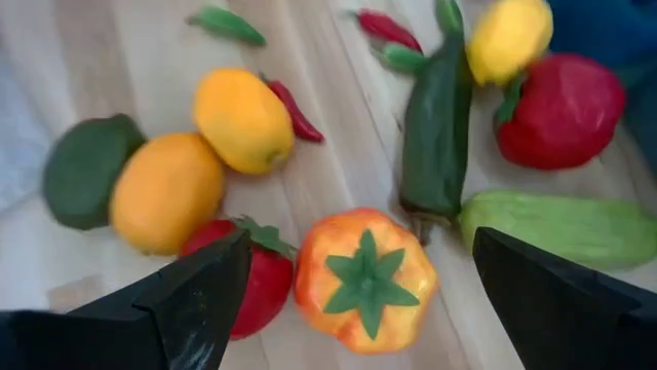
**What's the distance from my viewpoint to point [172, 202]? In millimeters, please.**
Close to 191 millimeters.

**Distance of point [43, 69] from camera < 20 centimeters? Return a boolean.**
False

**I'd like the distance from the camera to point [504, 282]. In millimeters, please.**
Maybe 90 millimeters.

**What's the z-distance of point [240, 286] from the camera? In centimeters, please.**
I'd say 9.5 centimeters.

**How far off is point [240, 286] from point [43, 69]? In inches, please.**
Just about 11.4 inches.

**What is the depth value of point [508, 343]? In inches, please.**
It's 8.5 inches away.

